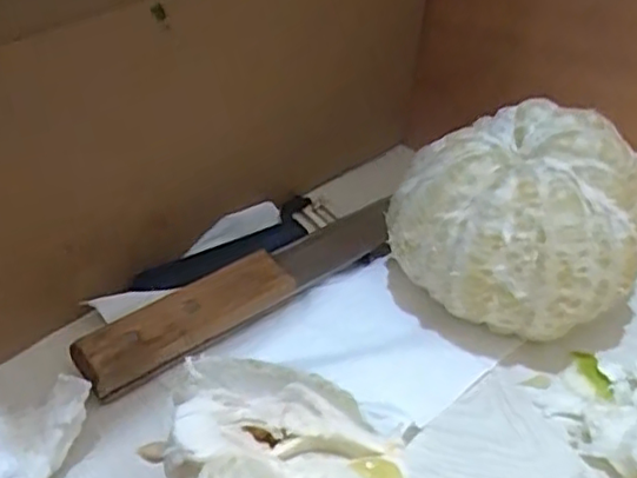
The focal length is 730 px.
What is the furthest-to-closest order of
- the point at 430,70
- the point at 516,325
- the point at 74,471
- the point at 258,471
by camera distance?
the point at 430,70 → the point at 516,325 → the point at 74,471 → the point at 258,471

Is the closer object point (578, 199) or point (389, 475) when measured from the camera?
point (389, 475)

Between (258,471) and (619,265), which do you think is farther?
(619,265)

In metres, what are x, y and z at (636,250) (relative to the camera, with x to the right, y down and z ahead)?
(0.138, 0.005, 0.324)

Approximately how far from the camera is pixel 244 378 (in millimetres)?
274

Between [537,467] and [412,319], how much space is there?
0.304ft

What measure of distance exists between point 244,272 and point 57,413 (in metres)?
0.11

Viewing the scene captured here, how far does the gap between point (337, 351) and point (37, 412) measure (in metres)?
0.13

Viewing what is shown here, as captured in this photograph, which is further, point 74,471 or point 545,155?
point 545,155

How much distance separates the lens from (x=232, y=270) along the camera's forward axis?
14.06 inches

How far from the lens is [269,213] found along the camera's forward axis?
0.42m

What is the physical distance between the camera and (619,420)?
0.30m

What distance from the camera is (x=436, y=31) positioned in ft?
1.44

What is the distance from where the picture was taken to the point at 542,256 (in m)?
0.31

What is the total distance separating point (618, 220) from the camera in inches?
12.72

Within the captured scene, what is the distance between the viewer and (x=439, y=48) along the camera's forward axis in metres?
0.44

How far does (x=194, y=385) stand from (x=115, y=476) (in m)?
0.07

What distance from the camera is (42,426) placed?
28.5cm

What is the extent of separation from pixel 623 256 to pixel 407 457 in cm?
12.7

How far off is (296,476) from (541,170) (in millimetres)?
173

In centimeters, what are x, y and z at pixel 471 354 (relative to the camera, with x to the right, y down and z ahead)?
(7.2, 5.5, 34.8)

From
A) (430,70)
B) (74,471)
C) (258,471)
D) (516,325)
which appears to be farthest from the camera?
(430,70)

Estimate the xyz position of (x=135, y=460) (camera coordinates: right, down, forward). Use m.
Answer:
(-0.075, 0.091, 0.296)
